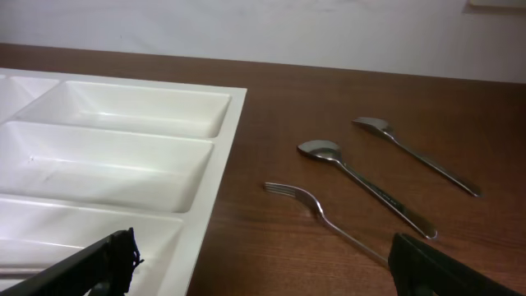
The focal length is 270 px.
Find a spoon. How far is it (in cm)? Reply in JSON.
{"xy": [318, 149], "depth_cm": 35.6}
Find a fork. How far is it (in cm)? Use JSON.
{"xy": [376, 126], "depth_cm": 39.9}
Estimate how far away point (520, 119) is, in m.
0.450
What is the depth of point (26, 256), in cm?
23.7
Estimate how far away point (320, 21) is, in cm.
53.1
